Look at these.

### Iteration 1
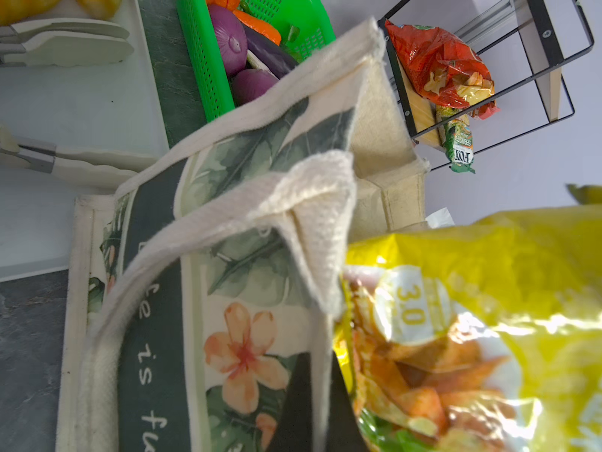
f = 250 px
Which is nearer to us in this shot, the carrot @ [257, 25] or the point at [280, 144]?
point at [280, 144]

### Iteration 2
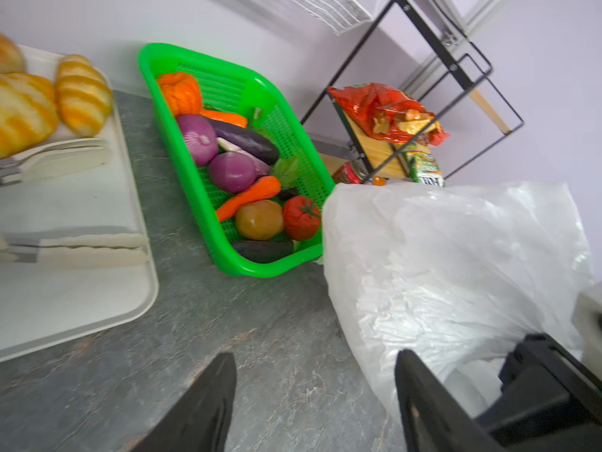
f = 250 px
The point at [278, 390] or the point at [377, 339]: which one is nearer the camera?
point at [377, 339]
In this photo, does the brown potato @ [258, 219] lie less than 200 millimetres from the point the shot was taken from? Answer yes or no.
No
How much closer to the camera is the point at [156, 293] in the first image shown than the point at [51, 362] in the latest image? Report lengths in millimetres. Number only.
120
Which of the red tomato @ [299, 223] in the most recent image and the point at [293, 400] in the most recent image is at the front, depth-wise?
point at [293, 400] in the most recent image

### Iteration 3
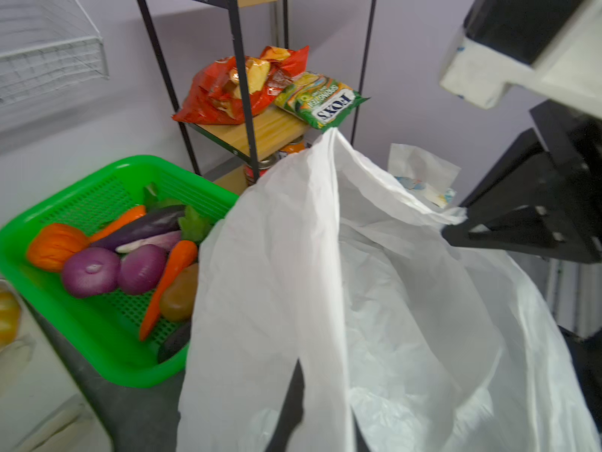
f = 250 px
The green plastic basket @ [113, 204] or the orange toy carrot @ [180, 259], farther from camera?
green plastic basket

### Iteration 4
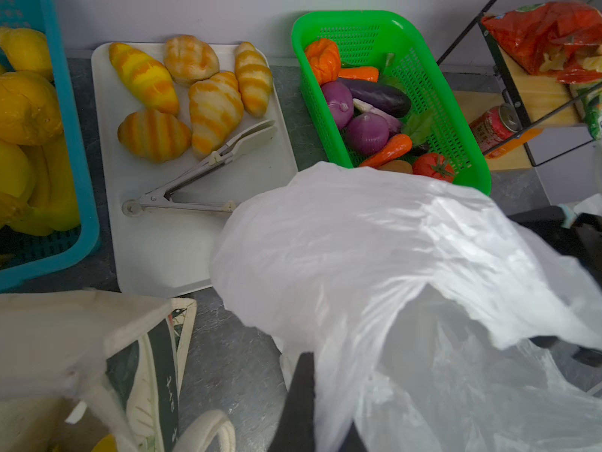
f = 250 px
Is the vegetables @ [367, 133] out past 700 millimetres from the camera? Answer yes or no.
No

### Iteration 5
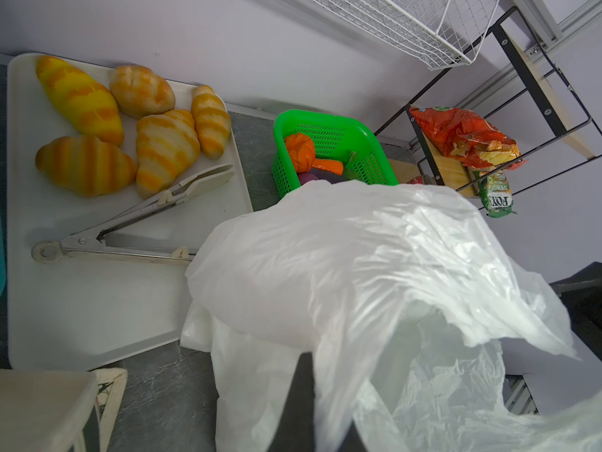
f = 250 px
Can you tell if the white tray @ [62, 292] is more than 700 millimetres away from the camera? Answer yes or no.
No
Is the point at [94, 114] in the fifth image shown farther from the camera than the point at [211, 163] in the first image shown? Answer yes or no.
Yes

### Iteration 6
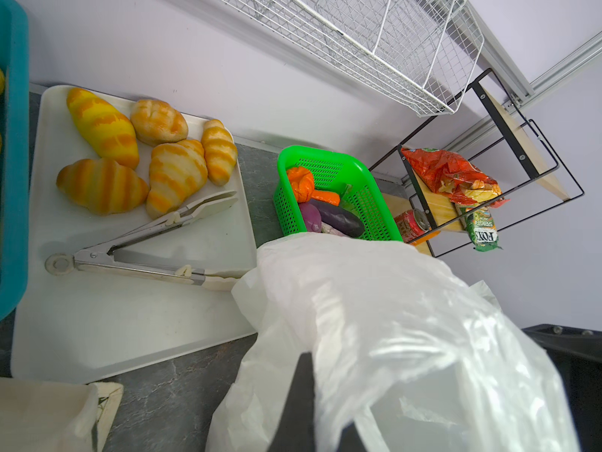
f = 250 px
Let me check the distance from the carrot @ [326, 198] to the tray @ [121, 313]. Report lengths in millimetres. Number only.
396
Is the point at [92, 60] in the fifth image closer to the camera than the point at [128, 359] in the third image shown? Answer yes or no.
No
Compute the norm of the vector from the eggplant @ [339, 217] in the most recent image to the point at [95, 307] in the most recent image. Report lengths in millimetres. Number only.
408
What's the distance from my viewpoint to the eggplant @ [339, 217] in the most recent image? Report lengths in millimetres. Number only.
537
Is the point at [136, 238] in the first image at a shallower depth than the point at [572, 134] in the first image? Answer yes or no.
Yes
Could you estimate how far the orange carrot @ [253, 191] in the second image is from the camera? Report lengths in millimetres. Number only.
424
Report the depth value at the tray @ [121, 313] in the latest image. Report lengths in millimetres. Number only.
311
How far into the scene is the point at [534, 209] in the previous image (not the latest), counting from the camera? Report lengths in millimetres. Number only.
647
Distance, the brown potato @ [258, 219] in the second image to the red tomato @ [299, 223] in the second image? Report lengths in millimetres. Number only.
77
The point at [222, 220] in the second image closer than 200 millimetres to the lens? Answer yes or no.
No
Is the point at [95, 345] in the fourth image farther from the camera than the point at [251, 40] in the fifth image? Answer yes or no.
No
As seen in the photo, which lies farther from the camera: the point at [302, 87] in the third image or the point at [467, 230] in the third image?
point at [302, 87] in the third image
